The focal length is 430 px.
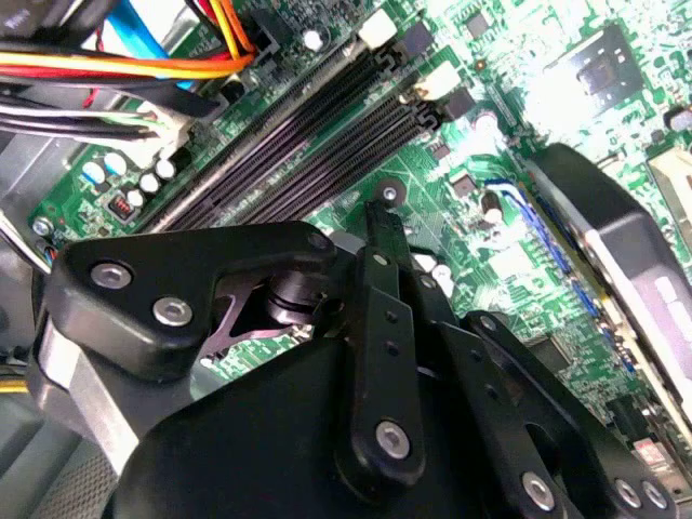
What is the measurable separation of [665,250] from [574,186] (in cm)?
2.2

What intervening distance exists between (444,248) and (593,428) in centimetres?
8.4

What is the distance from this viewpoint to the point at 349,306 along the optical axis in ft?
0.335

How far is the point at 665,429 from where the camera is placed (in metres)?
0.184

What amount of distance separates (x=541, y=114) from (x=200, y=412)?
5.13 inches

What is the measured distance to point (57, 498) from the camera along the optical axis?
0.202 m

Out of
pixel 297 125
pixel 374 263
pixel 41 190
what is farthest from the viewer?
pixel 41 190

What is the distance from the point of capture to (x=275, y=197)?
15.5cm

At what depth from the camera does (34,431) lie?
23.5cm

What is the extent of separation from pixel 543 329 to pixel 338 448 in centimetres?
14.6

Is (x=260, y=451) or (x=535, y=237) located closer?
(x=260, y=451)

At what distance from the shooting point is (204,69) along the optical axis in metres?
0.102

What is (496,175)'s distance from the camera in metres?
0.147

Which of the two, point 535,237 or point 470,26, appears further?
point 535,237

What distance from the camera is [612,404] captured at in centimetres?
20.0

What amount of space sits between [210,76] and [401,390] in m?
0.086

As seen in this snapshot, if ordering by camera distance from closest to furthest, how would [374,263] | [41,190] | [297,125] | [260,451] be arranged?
[260,451] < [374,263] < [297,125] < [41,190]

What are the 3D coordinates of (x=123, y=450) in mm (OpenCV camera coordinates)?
(-35, 30, 66)

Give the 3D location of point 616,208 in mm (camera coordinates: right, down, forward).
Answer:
(54, -10, 85)

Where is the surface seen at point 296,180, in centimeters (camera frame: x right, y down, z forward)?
(-1.7, -2.7, 15.0)

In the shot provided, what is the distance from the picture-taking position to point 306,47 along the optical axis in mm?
130

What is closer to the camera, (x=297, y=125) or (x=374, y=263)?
(x=374, y=263)

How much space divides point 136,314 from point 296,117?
8.9cm
